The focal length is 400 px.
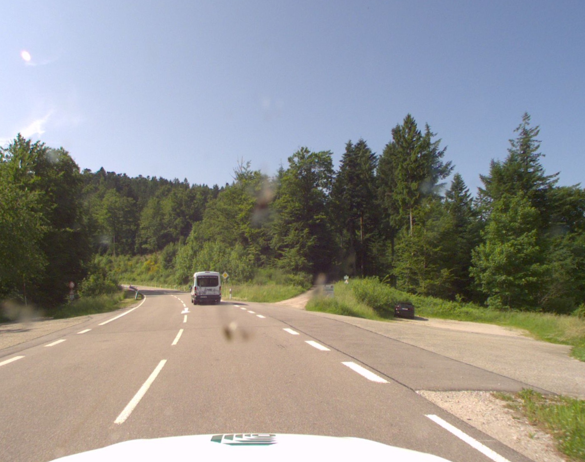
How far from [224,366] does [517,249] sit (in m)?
45.2

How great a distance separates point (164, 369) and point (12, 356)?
474 cm

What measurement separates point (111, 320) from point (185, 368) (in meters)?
13.2

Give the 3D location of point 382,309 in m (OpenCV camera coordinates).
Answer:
(8.44, 7.60, 39.38)

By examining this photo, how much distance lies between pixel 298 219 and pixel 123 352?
56.8m

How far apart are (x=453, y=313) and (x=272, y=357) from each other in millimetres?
41302

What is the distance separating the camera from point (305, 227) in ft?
208

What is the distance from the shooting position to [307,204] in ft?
220

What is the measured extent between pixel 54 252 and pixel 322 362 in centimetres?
5430

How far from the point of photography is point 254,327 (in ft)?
44.5

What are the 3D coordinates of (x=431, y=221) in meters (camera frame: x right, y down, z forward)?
(16.05, -0.83, 50.64)

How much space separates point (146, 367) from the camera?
6.92m

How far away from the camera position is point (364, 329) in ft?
46.5

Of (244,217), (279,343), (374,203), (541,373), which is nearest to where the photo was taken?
(541,373)

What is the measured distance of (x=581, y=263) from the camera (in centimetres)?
5917

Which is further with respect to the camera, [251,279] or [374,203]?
[374,203]

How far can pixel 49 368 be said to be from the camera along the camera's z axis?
7059 mm

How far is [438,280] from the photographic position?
49.8 meters

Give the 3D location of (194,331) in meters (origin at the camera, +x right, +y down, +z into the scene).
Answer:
(-3.29, 3.25, 12.59)

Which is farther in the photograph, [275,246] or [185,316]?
[275,246]

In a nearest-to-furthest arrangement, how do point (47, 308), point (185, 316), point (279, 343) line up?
point (279, 343) → point (185, 316) → point (47, 308)

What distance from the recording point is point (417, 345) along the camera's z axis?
35.7ft

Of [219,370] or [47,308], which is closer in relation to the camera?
[219,370]
